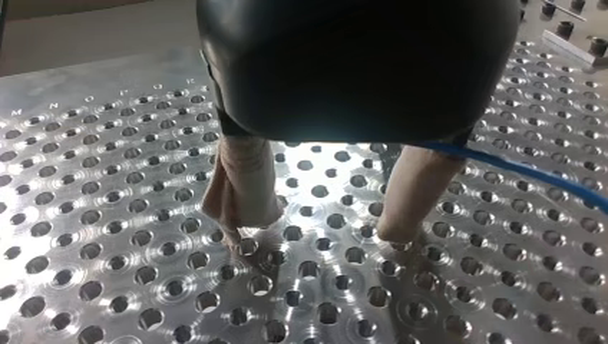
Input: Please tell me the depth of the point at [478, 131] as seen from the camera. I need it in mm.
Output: 233 mm.
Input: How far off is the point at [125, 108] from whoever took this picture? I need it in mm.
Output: 252 mm.
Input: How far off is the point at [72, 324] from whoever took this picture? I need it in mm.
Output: 154 mm.
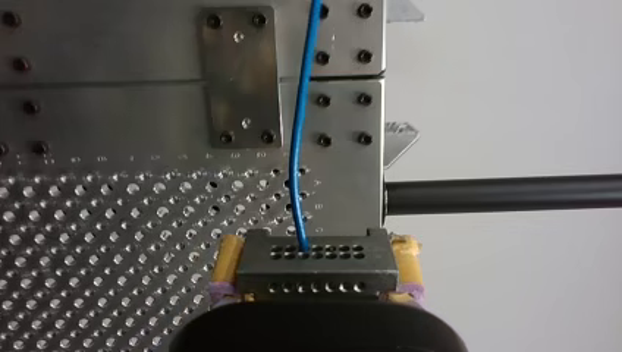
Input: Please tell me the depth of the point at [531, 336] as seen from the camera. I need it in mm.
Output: 417 mm.
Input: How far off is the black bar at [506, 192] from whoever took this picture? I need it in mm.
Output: 369 mm.
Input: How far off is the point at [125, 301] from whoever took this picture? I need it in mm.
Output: 365 mm.
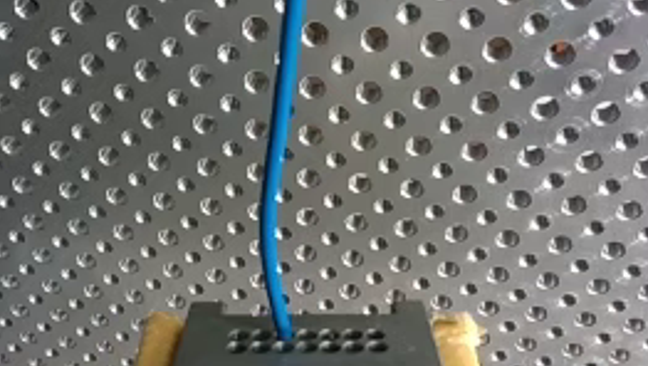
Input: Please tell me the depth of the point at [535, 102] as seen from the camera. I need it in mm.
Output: 262 mm.
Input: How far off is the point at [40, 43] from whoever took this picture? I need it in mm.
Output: 265 mm.
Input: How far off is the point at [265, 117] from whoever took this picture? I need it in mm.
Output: 274 mm.
